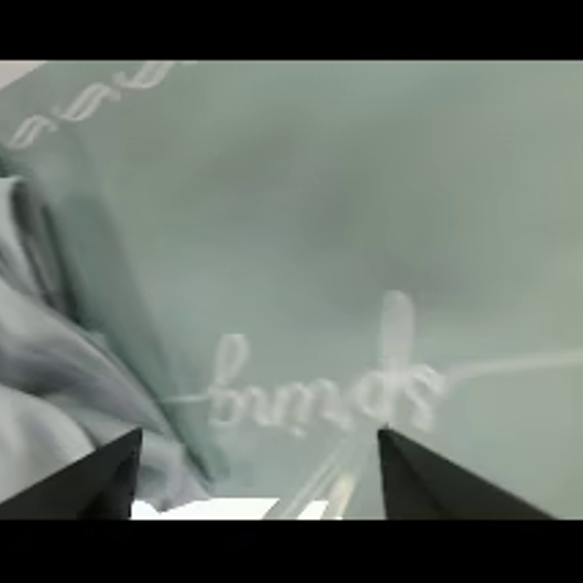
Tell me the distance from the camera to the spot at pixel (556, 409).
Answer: 7.5 in
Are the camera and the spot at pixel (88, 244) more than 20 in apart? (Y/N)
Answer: N
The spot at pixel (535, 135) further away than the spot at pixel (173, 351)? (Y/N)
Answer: N
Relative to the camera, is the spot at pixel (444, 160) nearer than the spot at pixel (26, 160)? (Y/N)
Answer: Y
